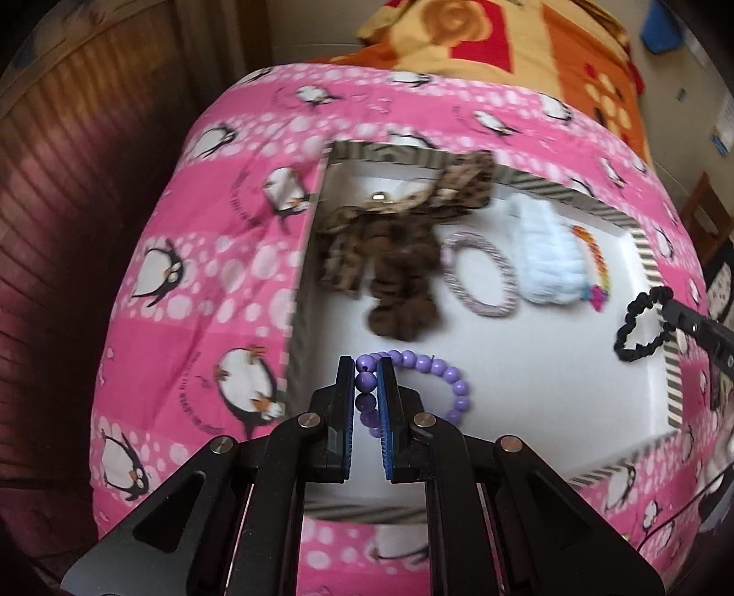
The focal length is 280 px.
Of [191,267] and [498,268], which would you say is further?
[498,268]

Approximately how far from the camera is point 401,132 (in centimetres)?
22.3

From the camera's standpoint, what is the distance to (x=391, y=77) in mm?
252

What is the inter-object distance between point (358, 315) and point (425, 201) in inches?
3.34

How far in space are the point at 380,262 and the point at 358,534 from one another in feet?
0.510

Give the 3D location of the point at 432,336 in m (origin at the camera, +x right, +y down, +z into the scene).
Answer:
(0.041, 0.021, 0.164)

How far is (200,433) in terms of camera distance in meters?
0.129

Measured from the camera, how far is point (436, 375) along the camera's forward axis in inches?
6.09

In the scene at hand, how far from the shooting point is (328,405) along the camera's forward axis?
0.303 feet

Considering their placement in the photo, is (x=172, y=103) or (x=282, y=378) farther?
(x=172, y=103)

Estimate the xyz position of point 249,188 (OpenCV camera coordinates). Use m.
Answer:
(-0.085, -0.084, 0.187)

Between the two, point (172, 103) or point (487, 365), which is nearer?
point (487, 365)

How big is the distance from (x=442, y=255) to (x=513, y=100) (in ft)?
0.821

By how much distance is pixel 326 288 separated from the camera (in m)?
0.165

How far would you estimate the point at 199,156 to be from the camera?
19.7 centimetres

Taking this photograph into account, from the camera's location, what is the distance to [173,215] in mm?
176

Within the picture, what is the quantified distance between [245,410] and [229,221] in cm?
12.6

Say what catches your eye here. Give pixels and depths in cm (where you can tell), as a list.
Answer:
- white tray [528, 366]: 16.0 cm
- purple bead bracelet [435, 371]
